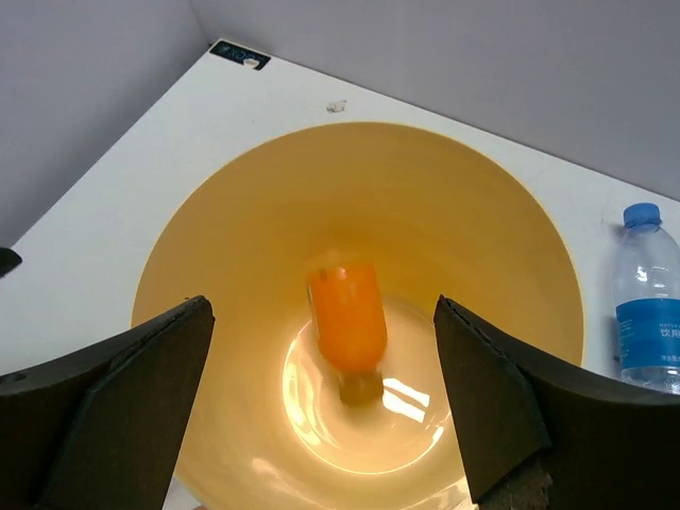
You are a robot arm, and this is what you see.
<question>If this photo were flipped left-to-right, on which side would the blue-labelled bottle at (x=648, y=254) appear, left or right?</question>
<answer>left</answer>
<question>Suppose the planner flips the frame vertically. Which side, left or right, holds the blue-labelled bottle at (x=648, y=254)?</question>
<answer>right</answer>
